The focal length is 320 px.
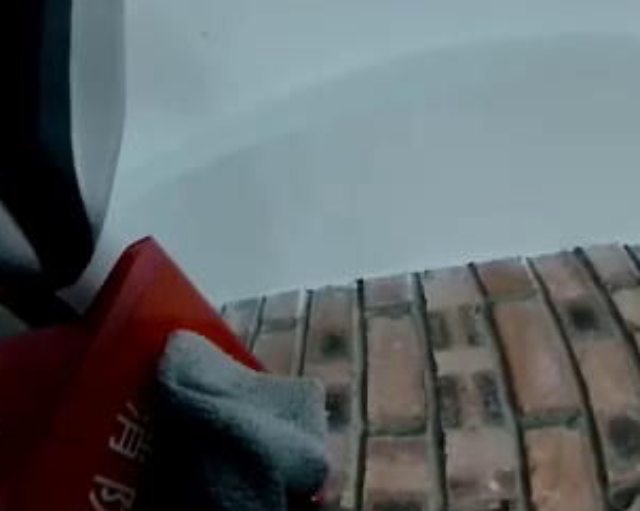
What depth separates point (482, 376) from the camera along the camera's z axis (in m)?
0.240

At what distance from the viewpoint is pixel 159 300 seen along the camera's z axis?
0.325 feet

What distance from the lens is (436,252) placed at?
342 millimetres

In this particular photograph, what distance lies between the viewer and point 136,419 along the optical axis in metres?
0.082

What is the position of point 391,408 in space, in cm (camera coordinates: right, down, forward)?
(6.2, 11.9, 24.0)

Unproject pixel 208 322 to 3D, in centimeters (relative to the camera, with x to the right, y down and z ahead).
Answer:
(-4.4, 2.5, 12.0)

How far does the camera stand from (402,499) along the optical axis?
18.1 cm

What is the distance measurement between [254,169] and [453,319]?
0.235 meters

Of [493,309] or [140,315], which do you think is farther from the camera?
[493,309]

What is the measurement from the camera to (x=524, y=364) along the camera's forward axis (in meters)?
0.239

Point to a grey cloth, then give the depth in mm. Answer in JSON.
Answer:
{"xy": [224, 446], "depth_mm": 78}

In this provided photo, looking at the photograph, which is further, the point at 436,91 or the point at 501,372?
the point at 436,91

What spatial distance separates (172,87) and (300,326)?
0.302 metres

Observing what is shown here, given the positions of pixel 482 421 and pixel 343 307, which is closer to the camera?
pixel 482 421

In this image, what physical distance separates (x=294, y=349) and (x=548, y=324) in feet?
0.781

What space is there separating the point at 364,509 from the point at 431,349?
14.6 cm

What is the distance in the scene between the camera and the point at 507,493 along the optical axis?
16.7 cm

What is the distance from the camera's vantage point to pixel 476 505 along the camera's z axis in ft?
0.546
